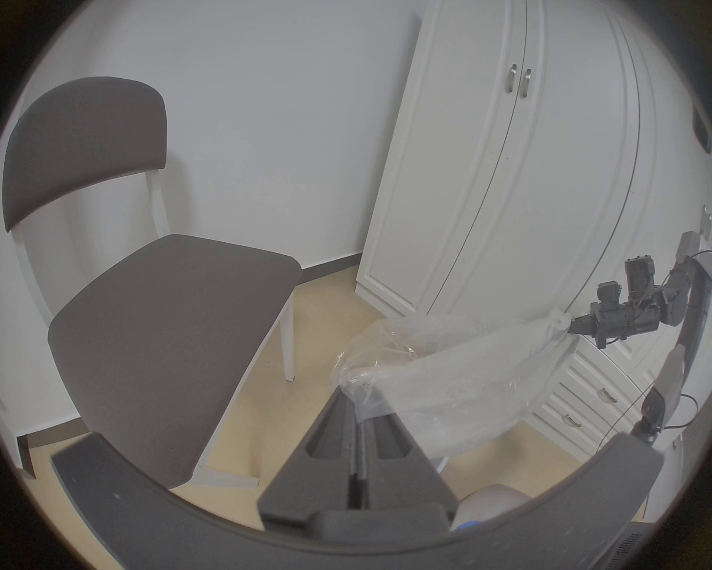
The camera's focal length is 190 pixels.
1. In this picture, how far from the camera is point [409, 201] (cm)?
66.5 cm
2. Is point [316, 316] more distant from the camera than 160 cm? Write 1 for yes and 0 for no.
0
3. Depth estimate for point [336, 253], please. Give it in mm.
1087 mm
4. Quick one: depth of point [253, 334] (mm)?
205 mm
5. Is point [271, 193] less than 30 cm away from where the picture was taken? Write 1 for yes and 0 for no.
0
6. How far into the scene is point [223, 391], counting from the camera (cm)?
14.4 cm
